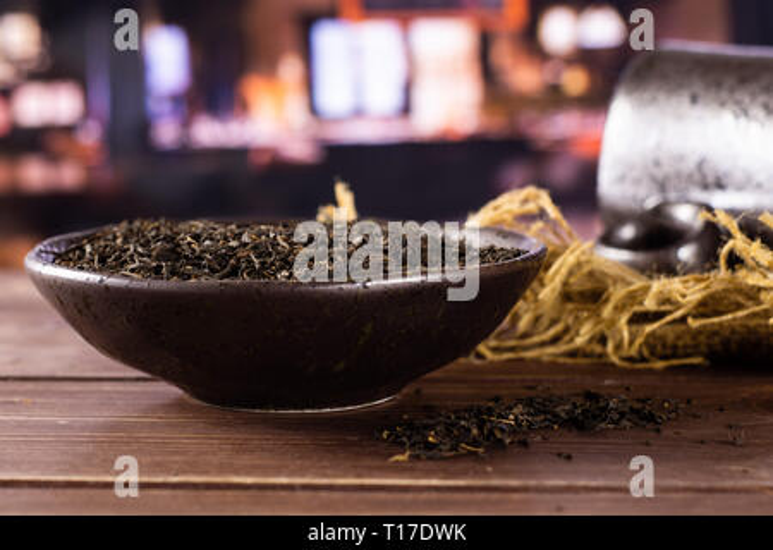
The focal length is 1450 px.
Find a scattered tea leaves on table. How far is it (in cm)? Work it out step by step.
Position in the image: (521, 423)
Edge pixels: (380, 437), (679, 403)
Size in pixels = √((679 − 380)² + (437 − 403)²) = 301 px
True size ≈ 8.0 cm
Depth = focal length × true size / size in pixels = 1450 × 8.0 / 301 = 38.5 cm
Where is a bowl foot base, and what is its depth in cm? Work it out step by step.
Position in the image: (291, 408)
Edge pixels: (182, 394), (392, 399)
Size in pixels = √((392 − 182)² + (399 − 394)²) = 210 px
True size ≈ 5.8 cm
Depth = focal length × true size / size in pixels = 1450 × 5.8 / 210 = 40.0 cm
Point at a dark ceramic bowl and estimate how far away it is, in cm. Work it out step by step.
Position in the image: (284, 327)
Edge pixels: (73, 327), (495, 327)
Size in pixels = 495 − 73 = 422 px
True size ≈ 10.8 cm
Depth = focal length × true size / size in pixels = 1450 × 10.8 / 422 = 37.1 cm
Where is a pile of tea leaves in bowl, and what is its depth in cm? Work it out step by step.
Position in the image: (222, 250)
Edge pixels: (60, 253), (521, 253)
Size in pixels = 521 − 60 = 461 px
True size ≈ 12.8 cm
Depth = focal length × true size / size in pixels = 1450 × 12.8 / 461 = 40.3 cm
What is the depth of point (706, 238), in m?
0.463
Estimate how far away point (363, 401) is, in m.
0.399
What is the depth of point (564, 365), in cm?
45.4
